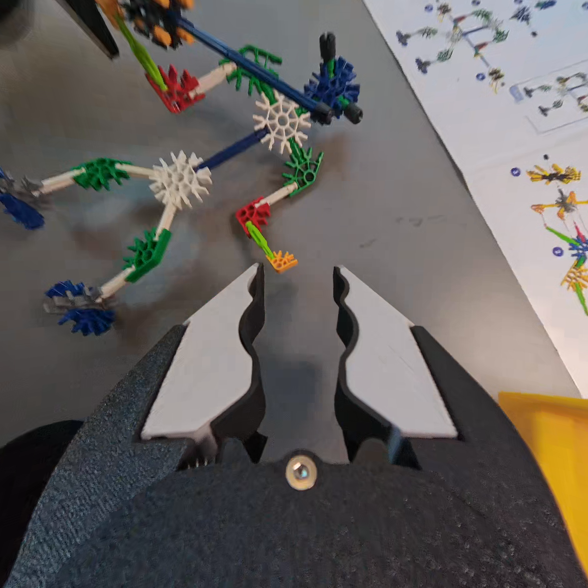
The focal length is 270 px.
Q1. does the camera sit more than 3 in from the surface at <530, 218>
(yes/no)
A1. yes

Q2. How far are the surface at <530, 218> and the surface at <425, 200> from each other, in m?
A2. Just about 0.07 m.

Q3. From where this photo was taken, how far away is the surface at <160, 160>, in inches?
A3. Roughly 8 in from the viewpoint.

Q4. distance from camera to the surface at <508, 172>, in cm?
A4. The camera is 19 cm from the surface at <508, 172>.

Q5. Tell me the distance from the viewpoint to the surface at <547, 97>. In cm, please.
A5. Looks like 20 cm.

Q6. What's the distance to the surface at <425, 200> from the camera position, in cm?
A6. Around 19 cm.

